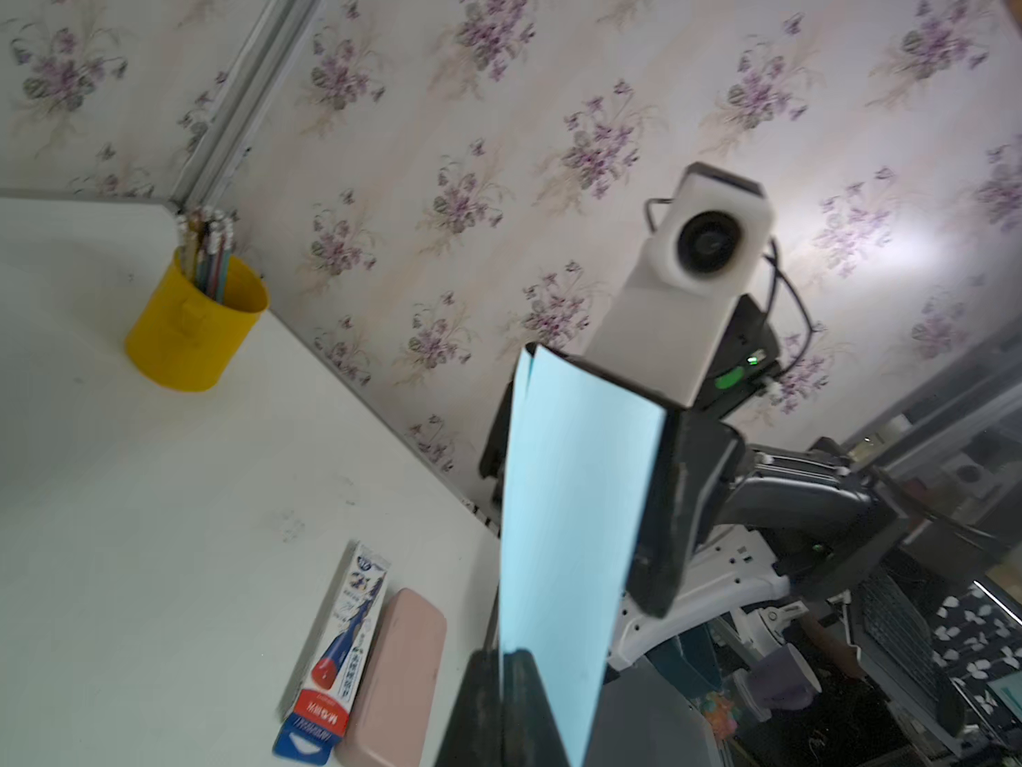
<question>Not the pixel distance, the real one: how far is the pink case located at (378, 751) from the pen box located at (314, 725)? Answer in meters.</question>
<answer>The distance is about 0.057 meters.</answer>
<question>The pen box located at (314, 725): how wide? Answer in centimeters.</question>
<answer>About 4.8 centimeters.</answer>
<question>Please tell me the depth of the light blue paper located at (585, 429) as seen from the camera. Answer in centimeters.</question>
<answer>It's roughly 10.3 centimeters from the lens.</answer>
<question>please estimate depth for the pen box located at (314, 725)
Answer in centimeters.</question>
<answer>Estimated at 37.8 centimeters.</answer>
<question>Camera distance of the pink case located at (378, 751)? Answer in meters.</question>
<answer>The depth is 0.387 meters.</answer>
